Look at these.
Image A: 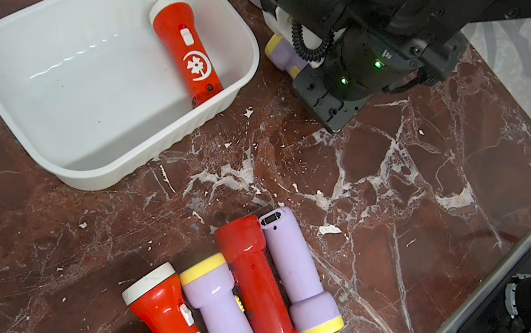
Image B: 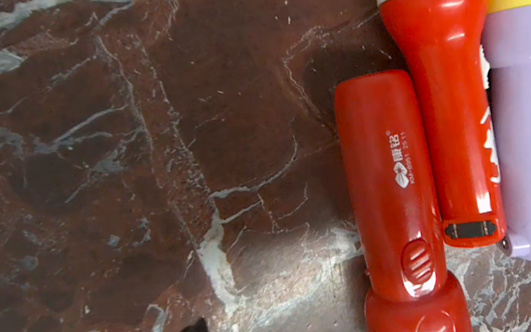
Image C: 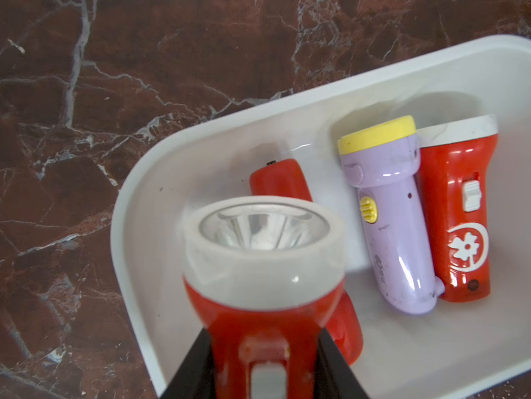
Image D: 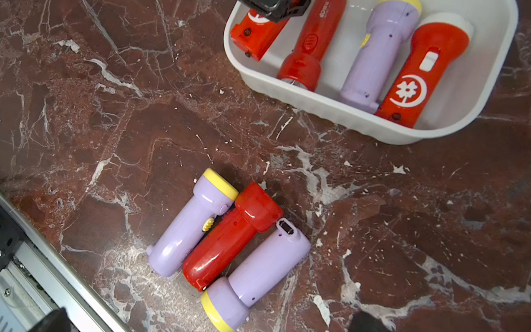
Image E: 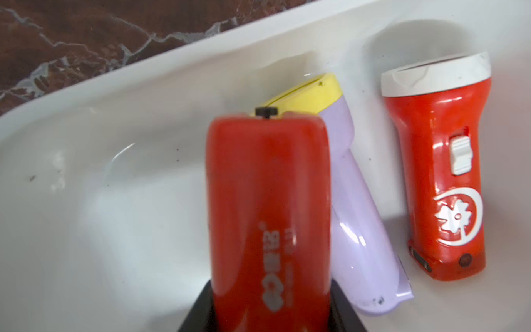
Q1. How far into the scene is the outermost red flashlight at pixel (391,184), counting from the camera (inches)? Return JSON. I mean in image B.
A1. {"value_in": 6}

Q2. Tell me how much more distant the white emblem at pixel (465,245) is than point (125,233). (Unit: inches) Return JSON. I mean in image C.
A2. {"value_in": 2}

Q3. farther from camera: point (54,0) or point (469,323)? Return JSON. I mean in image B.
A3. {"value": "point (54,0)"}

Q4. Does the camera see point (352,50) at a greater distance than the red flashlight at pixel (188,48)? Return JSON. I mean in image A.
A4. {"value": false}

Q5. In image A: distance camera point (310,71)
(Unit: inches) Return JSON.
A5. {"value_in": 14}

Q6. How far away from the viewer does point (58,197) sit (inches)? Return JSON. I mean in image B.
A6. {"value_in": 7}

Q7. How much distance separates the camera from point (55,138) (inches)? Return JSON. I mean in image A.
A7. {"value_in": 13}

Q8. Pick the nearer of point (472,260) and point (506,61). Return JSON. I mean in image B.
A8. {"value": "point (506,61)"}

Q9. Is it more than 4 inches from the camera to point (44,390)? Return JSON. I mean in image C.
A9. {"value": true}

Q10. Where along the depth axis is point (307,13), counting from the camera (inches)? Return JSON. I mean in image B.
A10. {"value_in": 7}

